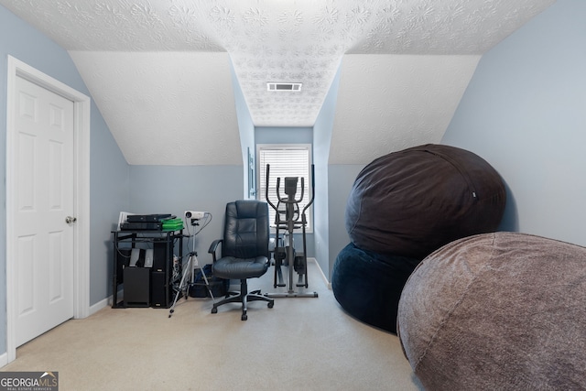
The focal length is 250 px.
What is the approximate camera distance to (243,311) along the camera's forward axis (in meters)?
2.41

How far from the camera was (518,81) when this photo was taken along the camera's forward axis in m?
2.03

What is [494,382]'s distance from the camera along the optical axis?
0.92 meters

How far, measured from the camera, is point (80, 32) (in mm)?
2066

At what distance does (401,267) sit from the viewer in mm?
2062

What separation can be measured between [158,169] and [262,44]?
6.68 feet

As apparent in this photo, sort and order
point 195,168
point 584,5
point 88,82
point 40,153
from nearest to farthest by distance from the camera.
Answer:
point 584,5 < point 40,153 < point 88,82 < point 195,168

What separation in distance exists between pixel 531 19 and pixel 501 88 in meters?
0.50

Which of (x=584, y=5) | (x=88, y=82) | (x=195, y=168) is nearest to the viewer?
(x=584, y=5)

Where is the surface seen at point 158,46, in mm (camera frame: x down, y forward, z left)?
(-1365, 2266, 1227)

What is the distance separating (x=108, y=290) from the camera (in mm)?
2775

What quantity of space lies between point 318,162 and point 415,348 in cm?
304

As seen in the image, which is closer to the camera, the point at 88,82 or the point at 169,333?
the point at 169,333

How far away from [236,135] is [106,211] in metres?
1.69

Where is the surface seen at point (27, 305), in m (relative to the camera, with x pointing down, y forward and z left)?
(0.88, 1.99, 2.14)

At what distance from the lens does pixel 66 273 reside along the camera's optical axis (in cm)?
236

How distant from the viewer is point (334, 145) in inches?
120

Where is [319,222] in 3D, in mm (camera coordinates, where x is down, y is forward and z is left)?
(433, 3902, -411)

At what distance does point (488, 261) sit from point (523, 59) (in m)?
1.92

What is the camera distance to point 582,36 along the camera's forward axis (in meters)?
1.61

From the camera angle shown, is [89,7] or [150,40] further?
[150,40]

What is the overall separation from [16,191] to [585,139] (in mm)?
4036

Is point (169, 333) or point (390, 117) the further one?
point (390, 117)
